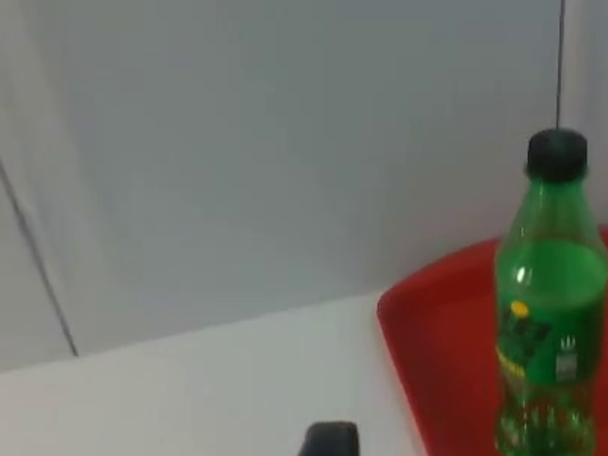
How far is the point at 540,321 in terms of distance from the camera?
48.7 centimetres

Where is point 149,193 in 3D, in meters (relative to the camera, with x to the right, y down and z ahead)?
(-0.106, -0.024, 0.643)

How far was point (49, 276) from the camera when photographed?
0.670m

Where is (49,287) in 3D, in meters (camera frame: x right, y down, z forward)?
(-0.182, 0.042, 0.676)

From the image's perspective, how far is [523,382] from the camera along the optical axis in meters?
0.524

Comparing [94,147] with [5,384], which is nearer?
[94,147]

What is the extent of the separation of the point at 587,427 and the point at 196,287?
0.982 ft

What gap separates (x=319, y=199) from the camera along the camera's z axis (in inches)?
26.64

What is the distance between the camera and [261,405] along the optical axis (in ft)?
2.167

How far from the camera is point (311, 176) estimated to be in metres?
0.662

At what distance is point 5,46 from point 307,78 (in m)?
0.185

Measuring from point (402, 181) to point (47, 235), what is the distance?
0.253 metres

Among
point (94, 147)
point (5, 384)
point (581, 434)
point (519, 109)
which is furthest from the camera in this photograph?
point (5, 384)

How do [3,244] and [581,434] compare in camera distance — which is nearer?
[581,434]

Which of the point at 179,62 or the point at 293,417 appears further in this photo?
the point at 293,417

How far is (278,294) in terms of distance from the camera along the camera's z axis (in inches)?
28.54

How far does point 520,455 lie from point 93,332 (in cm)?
32.9

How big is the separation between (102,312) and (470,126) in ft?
0.999

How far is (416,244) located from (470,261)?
0.044 meters

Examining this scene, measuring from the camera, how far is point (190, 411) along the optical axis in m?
0.665

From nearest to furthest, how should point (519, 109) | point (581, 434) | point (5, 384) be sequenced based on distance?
point (581, 434)
point (519, 109)
point (5, 384)

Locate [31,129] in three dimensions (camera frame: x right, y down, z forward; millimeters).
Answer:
(-172, -62, 597)

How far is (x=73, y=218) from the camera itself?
644mm
